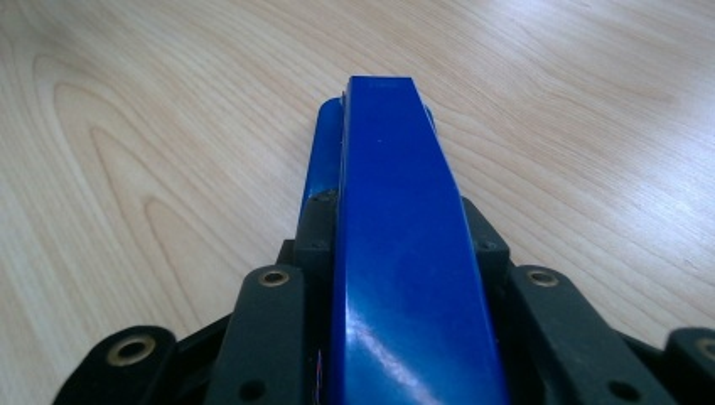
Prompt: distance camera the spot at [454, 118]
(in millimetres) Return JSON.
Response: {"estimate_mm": 170}

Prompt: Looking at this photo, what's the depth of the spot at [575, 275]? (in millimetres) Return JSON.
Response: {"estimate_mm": 128}

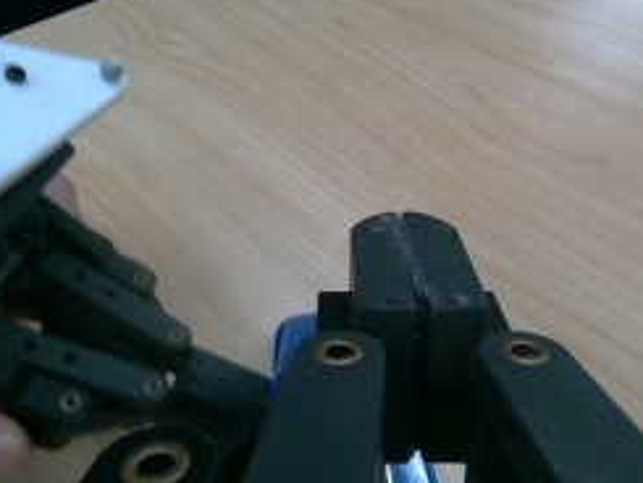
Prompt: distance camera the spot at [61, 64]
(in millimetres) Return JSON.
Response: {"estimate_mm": 141}

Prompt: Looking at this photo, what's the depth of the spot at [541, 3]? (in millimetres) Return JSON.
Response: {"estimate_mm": 408}

